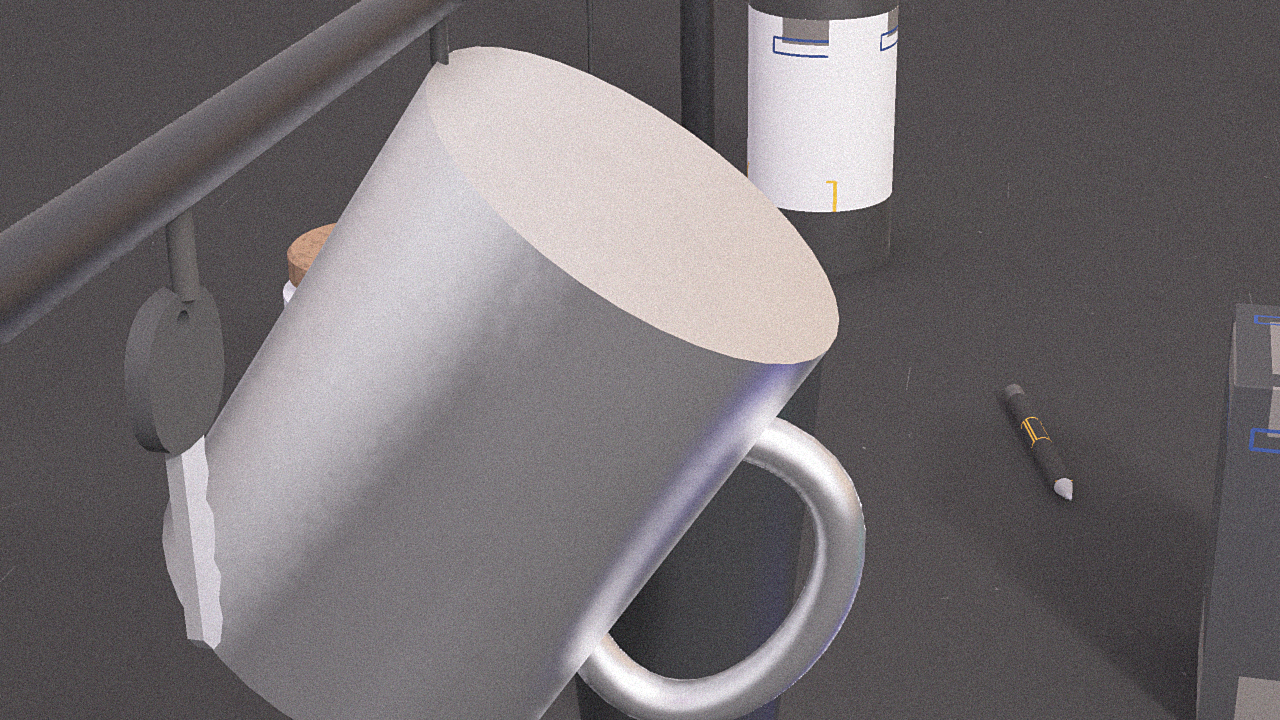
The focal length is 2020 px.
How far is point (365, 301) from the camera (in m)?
0.354
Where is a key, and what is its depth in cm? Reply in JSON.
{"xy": [176, 427], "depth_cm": 27.3}
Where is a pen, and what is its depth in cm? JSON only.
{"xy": [1039, 441], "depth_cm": 97.3}
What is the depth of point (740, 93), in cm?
158.9
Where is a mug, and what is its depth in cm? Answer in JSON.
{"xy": [518, 414], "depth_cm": 34.4}
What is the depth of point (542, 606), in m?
0.370
